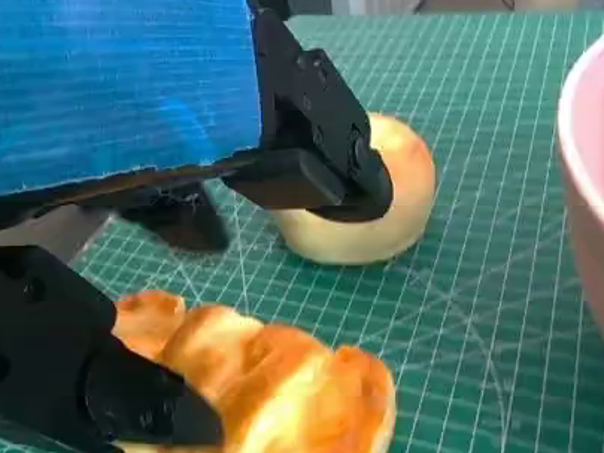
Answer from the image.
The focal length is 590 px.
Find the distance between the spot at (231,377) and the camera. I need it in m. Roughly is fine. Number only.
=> 0.18
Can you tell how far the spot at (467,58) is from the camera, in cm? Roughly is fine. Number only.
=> 39
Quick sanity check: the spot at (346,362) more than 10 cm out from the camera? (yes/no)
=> yes
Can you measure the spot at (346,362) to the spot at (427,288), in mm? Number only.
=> 80
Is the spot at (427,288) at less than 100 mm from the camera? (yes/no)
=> no
